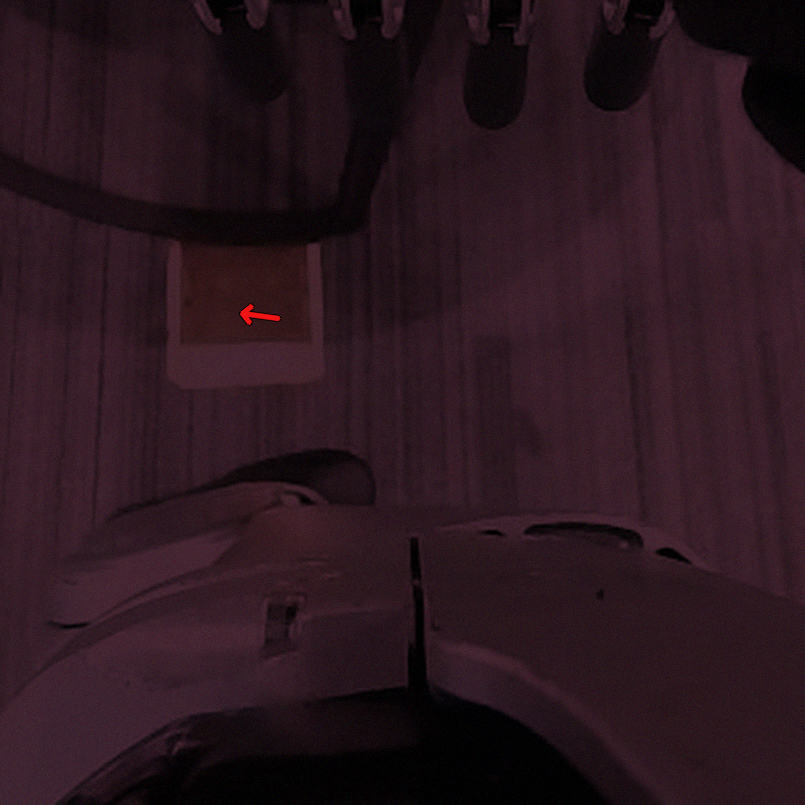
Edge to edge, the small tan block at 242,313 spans 11.1 cm.
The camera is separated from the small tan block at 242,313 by 58.5 cm.
